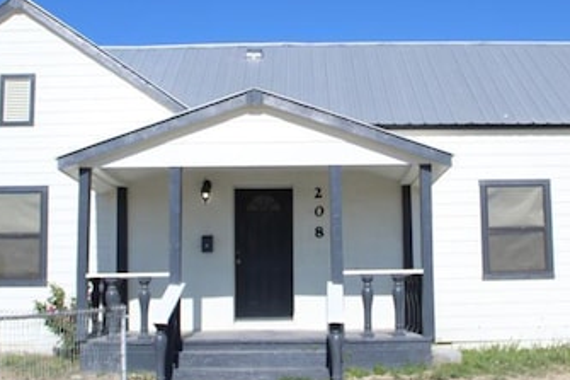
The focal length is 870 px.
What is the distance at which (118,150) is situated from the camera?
11440 mm

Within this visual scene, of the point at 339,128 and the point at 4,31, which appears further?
the point at 4,31

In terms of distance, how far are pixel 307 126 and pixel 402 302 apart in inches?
103

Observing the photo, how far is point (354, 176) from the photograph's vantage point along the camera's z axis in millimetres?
13243

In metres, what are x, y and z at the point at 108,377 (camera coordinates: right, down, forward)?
(-1.98, 2.10, 9.87)

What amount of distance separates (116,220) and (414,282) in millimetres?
4580

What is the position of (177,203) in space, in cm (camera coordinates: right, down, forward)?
(-138, 17, 1127)

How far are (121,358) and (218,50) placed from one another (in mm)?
8527

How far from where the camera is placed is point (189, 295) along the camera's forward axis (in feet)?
42.8

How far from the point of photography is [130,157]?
11492 mm

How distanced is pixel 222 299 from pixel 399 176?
10.5 ft

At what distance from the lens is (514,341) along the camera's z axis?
12.7 meters

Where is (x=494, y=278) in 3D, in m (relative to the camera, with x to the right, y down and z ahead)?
(3.12, 1.32, 12.85)

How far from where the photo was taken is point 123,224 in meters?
13.2

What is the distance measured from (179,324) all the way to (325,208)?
300cm

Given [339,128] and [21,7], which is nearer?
[339,128]

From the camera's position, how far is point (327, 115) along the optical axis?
11208 mm

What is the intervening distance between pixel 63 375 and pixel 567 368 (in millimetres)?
6379

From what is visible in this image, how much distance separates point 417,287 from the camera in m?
12.0

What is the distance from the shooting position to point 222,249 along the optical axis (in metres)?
13.1
